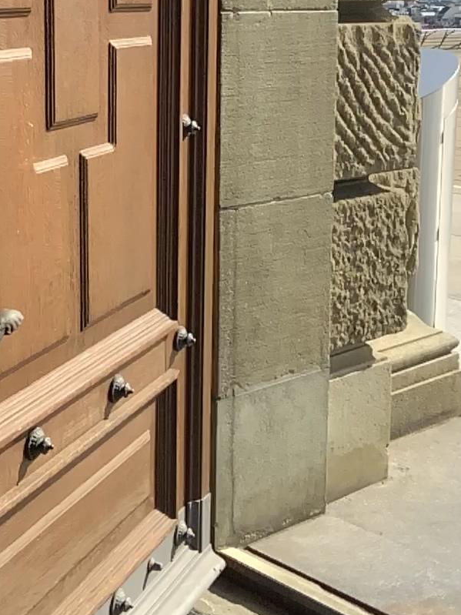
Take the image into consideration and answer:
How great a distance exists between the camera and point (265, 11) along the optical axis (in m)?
3.13

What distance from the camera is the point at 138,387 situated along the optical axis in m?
2.89

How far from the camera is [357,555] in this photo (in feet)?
11.2

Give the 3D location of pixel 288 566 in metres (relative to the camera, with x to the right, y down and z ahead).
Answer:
(0.15, 0.67, 3.33)

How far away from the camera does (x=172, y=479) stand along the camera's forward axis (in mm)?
3162

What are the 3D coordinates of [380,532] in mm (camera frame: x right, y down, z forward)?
(418, 621, 3552)

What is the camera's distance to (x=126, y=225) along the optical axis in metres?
2.73

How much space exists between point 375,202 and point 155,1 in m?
1.18

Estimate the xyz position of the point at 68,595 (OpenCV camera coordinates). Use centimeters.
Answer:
(-34, 59, 263)

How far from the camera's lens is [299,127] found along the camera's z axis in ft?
10.9

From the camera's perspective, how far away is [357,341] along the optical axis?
148 inches

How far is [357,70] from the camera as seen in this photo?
3466 millimetres

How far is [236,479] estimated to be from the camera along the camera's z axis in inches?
135
